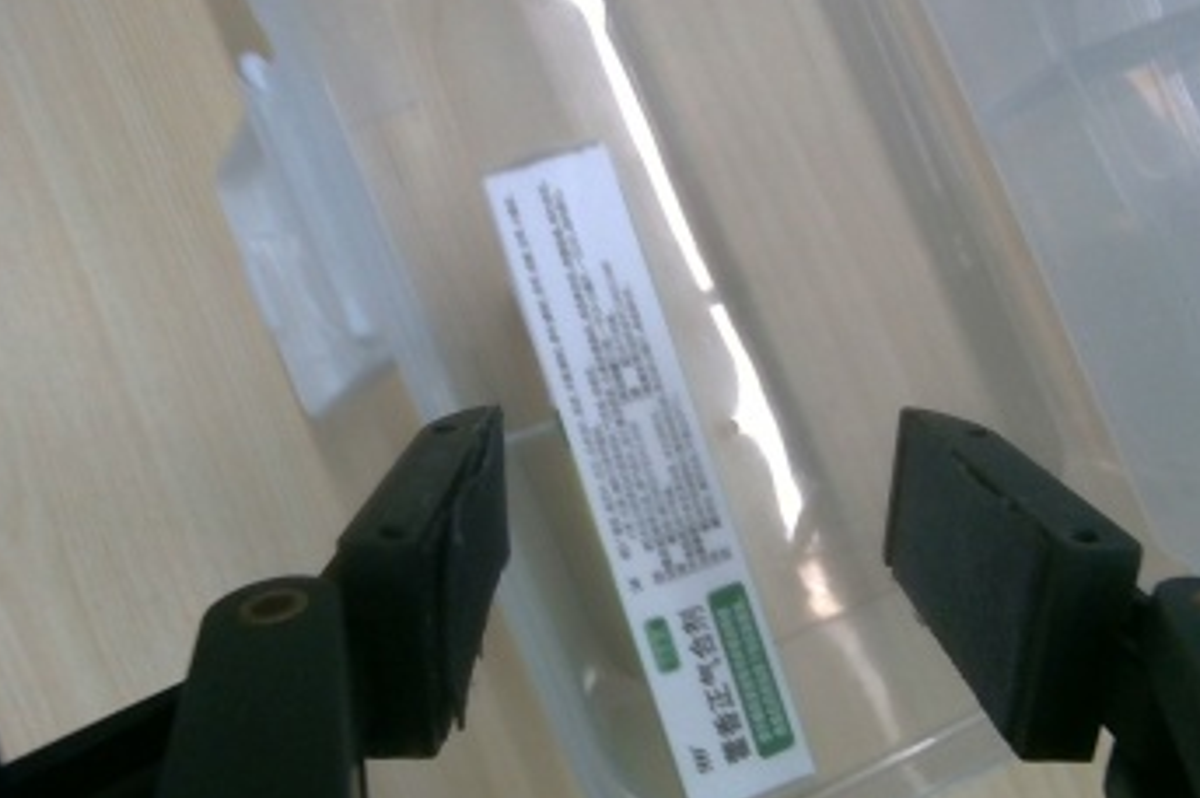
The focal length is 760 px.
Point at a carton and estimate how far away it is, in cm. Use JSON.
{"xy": [634, 463], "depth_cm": 15.6}
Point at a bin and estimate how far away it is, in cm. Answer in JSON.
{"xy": [869, 215], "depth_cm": 26.0}
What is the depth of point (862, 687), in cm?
25.7
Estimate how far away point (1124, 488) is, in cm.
26.4
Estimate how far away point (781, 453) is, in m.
0.256
